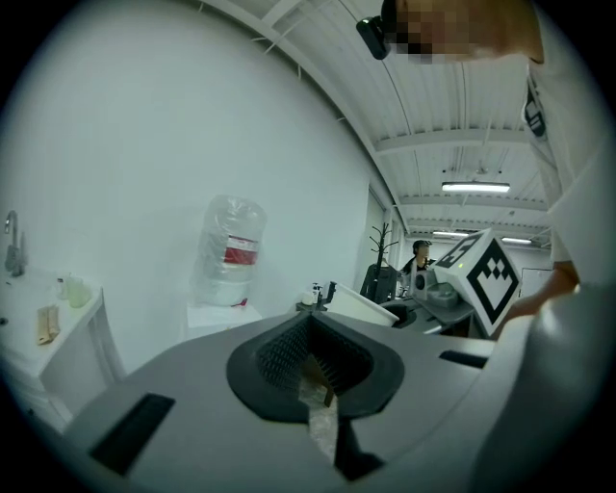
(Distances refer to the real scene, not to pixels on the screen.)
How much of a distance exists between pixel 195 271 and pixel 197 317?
174mm

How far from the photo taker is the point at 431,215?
3486mm

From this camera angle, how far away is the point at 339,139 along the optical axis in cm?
136.4

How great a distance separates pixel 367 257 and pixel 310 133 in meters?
1.947

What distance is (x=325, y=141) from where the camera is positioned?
1194 mm

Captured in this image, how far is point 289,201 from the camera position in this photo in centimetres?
96.0

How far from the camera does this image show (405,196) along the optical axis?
3052 mm

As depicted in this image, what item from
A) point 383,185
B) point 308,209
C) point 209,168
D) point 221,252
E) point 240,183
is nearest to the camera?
point 221,252

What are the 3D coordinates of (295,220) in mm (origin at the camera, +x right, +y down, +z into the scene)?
(-98, -183, 1014)

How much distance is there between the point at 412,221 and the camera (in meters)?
4.140

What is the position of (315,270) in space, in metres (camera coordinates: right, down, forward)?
(0.054, 0.208, 1.228)

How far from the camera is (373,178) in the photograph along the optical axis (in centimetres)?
219.8

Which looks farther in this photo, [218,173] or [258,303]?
[258,303]

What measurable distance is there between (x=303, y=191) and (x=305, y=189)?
0.028 metres

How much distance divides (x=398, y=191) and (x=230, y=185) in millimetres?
3435

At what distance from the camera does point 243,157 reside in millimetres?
690

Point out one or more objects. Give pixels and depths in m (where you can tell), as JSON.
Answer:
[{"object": "coat stand", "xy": [382, 252], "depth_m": 1.774}, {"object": "person", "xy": [421, 258]}]

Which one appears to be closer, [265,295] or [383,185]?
[265,295]
